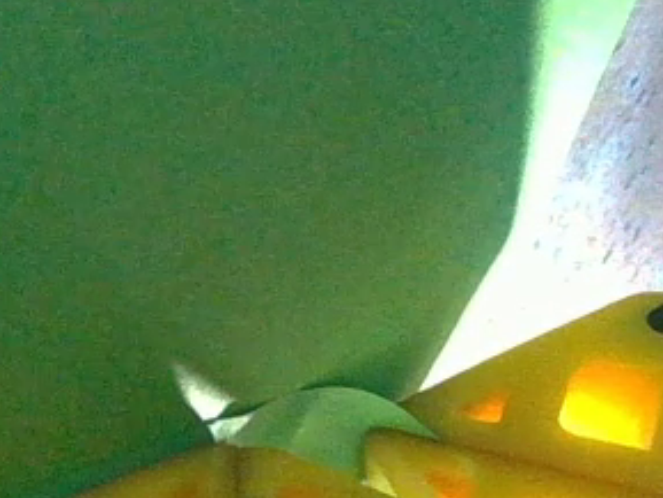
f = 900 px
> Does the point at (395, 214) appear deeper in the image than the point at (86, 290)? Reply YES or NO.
YES.
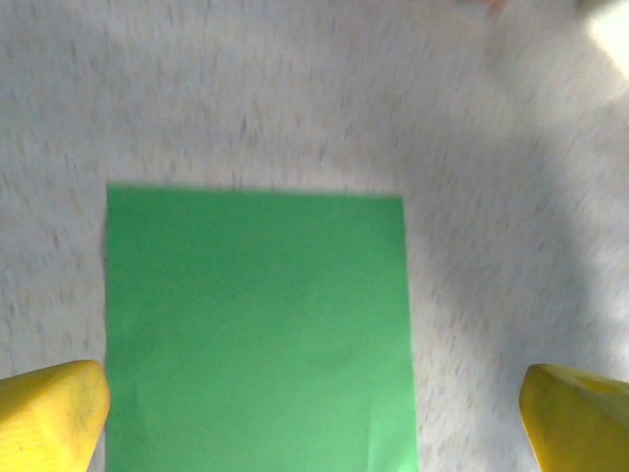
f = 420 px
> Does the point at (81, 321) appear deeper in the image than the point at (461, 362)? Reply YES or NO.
NO.
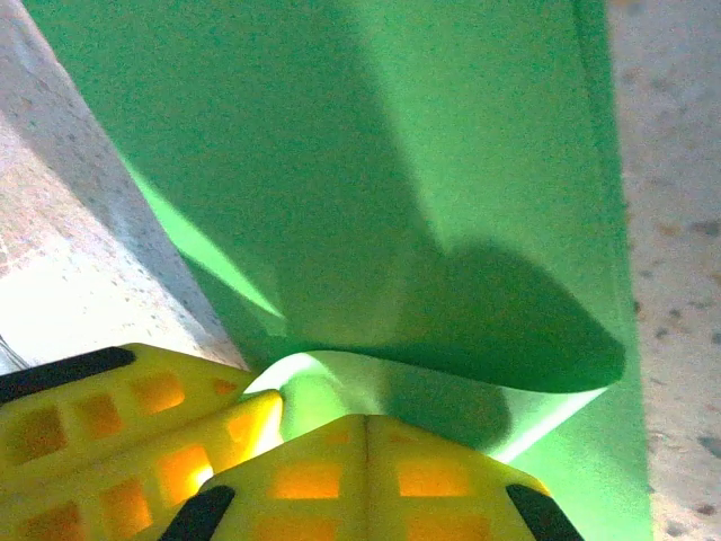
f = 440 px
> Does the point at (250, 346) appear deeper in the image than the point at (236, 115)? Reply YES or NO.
YES.
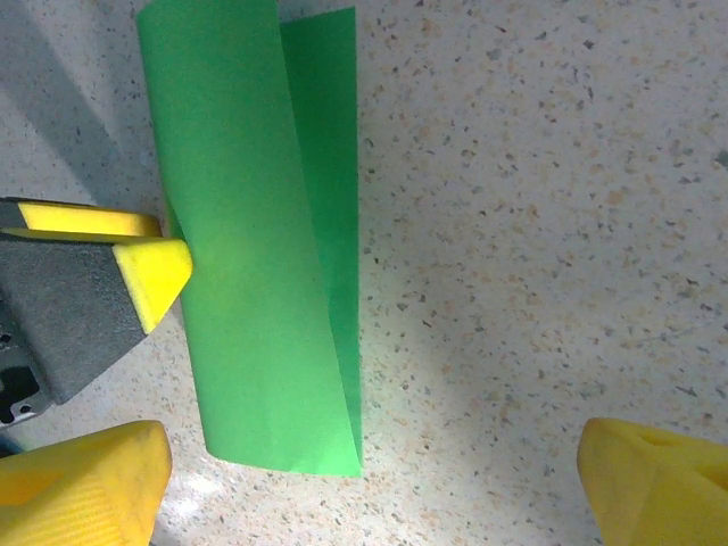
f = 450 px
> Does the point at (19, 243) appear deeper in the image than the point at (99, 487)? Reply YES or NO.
YES.
